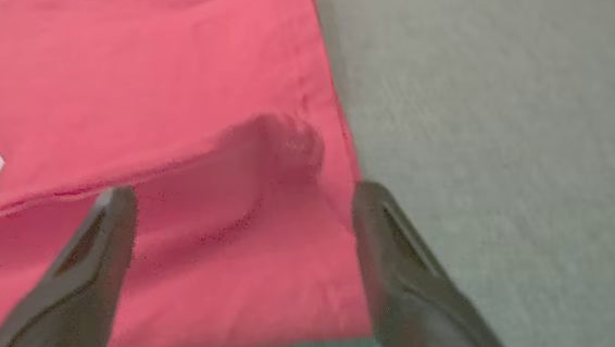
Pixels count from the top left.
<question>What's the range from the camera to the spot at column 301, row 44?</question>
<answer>roughly 25 cm</answer>
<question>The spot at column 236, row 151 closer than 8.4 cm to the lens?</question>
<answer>nope</answer>
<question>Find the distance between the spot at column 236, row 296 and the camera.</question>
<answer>roughly 16 cm</answer>
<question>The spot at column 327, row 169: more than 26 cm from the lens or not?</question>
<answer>nope</answer>
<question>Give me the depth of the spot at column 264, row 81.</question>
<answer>roughly 24 cm</answer>
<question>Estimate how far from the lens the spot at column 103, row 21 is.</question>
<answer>roughly 28 cm</answer>
